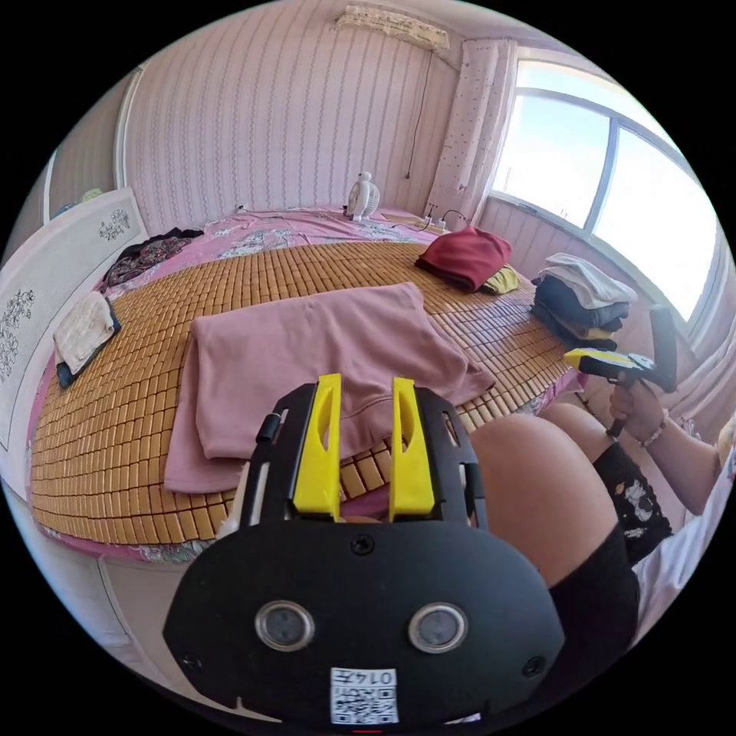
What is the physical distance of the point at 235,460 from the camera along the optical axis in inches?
8.53

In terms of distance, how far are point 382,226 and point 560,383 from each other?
1.197 m

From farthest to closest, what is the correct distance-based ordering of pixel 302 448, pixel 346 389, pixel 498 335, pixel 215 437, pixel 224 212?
pixel 224 212
pixel 498 335
pixel 346 389
pixel 215 437
pixel 302 448

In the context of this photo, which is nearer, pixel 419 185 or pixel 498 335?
pixel 498 335

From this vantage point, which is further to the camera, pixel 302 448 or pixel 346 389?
pixel 346 389

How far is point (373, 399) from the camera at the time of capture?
0.909 feet

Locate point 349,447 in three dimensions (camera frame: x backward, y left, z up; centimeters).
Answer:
(-25.6, 2.6, -8.8)

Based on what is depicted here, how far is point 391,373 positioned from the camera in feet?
1.063

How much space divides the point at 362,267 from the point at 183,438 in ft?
2.110

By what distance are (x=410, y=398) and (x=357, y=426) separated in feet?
0.583

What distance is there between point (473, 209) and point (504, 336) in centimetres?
165.3

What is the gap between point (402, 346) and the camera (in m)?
0.351

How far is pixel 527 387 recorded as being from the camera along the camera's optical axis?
387mm

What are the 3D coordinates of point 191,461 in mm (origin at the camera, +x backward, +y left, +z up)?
(-201, 226, -108)

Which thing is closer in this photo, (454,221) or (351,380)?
(351,380)

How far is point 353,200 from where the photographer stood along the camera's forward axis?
1.050 m

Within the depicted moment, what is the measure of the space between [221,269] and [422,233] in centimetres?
109.6

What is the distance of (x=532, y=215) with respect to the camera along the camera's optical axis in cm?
107.5

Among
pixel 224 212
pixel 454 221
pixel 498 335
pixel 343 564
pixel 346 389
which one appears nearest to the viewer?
pixel 343 564

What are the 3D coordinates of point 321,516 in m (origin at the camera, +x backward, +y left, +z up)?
(-0.059, 0.016, -0.045)

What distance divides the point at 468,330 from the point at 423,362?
0.738 ft

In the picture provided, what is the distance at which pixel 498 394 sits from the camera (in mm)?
364

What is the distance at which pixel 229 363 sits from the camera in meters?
0.280
